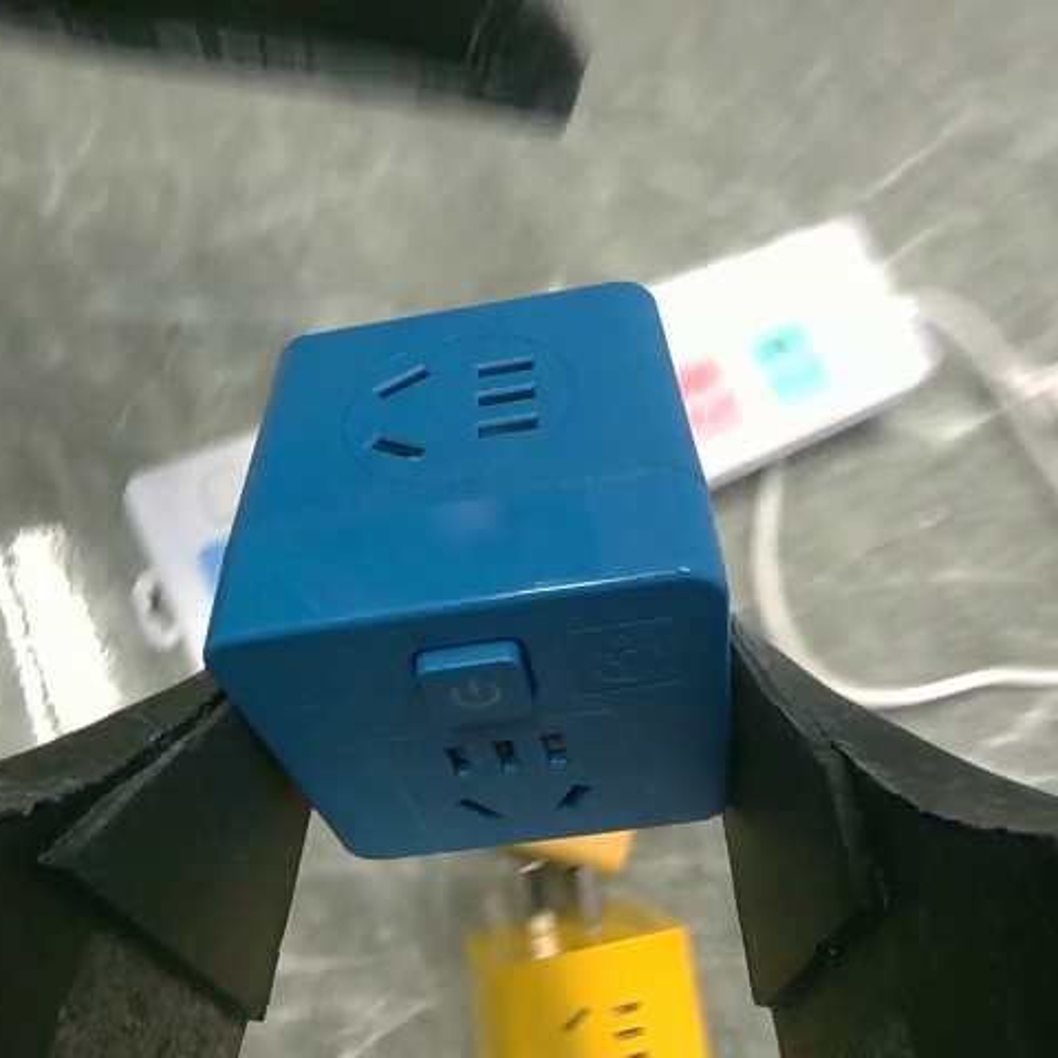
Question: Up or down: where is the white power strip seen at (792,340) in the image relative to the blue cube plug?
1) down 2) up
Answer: 2)

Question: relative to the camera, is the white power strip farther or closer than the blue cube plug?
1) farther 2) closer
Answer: 1)

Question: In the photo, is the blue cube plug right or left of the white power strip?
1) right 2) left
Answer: 2)

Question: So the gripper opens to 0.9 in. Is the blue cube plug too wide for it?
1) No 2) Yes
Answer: 2)

